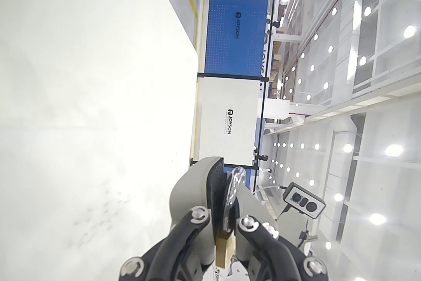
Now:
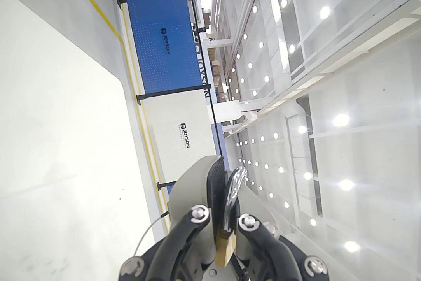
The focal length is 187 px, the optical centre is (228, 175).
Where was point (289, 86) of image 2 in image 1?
[347, 100]
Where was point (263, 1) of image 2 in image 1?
[346, 5]
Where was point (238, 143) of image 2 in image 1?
[276, 144]
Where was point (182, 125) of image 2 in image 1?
[230, 111]
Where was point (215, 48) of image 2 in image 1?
[281, 42]
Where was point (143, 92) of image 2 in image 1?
[202, 70]
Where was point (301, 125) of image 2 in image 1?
[348, 143]
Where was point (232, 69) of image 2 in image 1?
[292, 68]
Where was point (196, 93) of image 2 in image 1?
[251, 83]
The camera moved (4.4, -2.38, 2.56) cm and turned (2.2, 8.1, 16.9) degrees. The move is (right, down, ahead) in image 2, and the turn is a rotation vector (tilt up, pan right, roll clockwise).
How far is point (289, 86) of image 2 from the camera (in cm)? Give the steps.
Match in image 1: (347, 100)
Lens distortion: small
Without the rotation = (347, 100) rotated by (-2.2, -8.1, -16.9) degrees = (289, 88)
Shift in y = 88 - 86 = 2 px, too small to triangulate
Depth ≈ 487.2 cm
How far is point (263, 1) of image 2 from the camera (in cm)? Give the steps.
Match in image 1: (346, 5)
Lens distortion: too large to triangulate
Depth ≈ 465.8 cm
